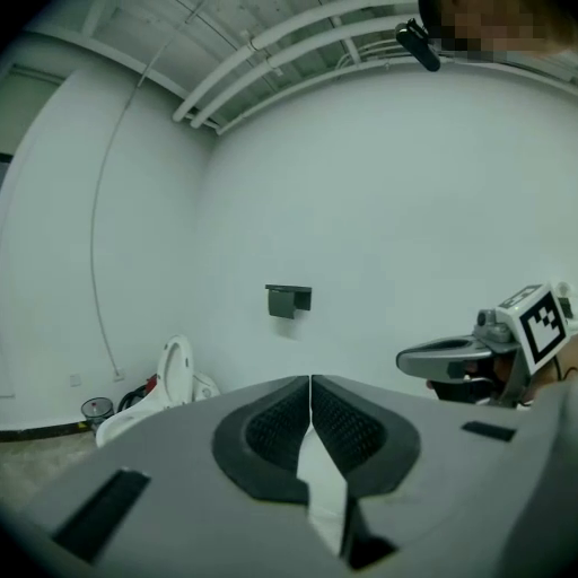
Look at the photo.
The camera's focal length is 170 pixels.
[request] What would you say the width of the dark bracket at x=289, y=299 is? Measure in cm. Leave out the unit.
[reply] 12.9
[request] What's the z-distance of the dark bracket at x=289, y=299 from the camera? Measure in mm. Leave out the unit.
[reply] 651
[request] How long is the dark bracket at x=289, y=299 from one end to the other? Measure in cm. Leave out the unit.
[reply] 18.2
